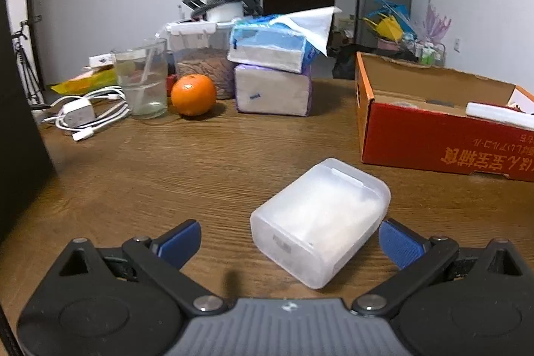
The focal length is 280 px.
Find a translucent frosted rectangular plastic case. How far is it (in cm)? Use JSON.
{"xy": [322, 225], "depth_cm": 16.7}
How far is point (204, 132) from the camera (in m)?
0.342
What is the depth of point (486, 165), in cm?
26.2
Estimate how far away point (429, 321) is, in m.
0.049
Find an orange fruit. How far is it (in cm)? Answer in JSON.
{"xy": [193, 94], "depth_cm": 35.6}
